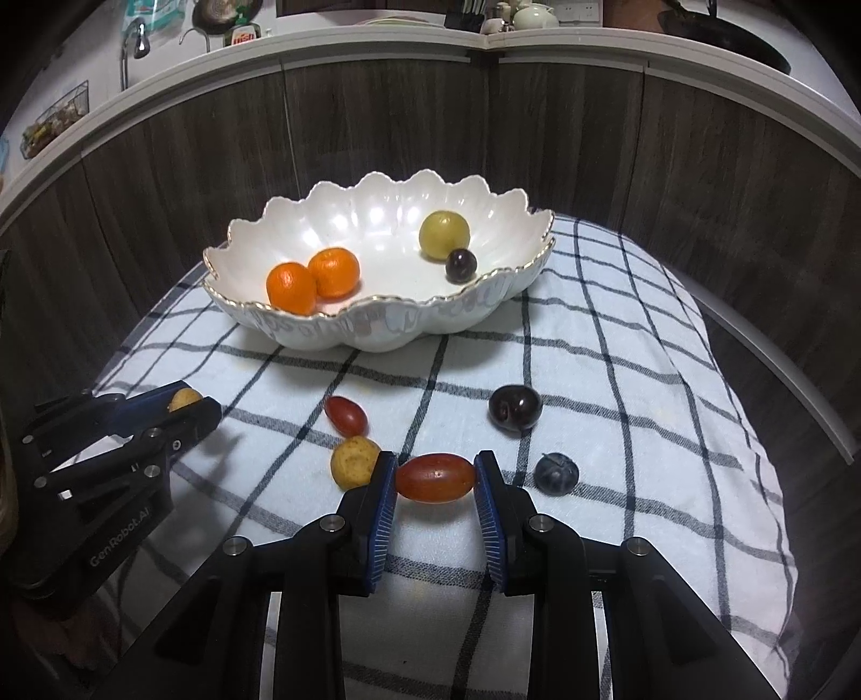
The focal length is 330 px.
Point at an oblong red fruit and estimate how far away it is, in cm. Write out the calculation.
Location: (436, 477)
Edge pixels: (435, 453), (435, 504)
Apparent span = 504 - 453 = 51 px
Real span ≈ 1.8 cm
Depth = focal length · real span / apparent span = 330 · 1.8 / 51 = 11.6 cm
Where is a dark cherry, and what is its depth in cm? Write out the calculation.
Location: (514, 408)
Edge pixels: (488, 408), (542, 408)
Apparent span = 542 - 488 = 54 px
Real span ≈ 2.8 cm
Depth = focal length · real span / apparent span = 330 · 2.8 / 54 = 17.1 cm
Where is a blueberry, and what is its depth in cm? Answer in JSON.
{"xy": [557, 473], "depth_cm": 14.1}
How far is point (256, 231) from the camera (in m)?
0.267
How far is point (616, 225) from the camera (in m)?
0.475
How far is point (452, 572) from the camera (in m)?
0.122
